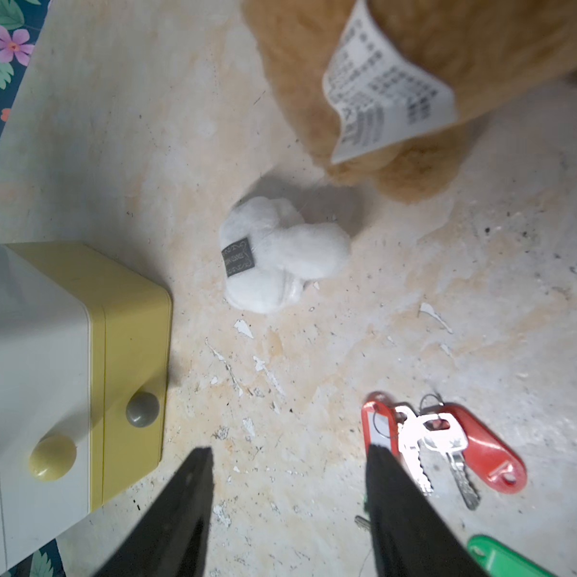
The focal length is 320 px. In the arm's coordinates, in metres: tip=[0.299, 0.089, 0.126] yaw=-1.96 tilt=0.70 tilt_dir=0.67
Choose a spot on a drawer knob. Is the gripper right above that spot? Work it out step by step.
Drawer knob: at (51, 457)
Where the gripper would land: (402, 350)
Gap right in the image ≈ -0.209 m
Gap up in the image ≈ -0.090 m
Image right, in the arm's axes = (cos(yaw), sin(yaw)) = (cos(-1.96), sin(-1.96)) = (-0.379, -0.925)
Image up, in the arm's axes = (-sin(yaw), cos(yaw)) = (0.925, -0.379)
Move = gap right · image right + gap up · image up = -0.209 · (-0.379, -0.925) + (-0.090) · (0.925, -0.379) = (-0.004, 0.227) m
Target = tip + move = (0.299, 0.089) + (-0.004, 0.227) = (0.295, 0.316) m
Distance to move = √((-0.004)² + 0.227²) = 0.227 m
Lined up (within 0.02 m)? 0.227 ≥ 0.02, so no
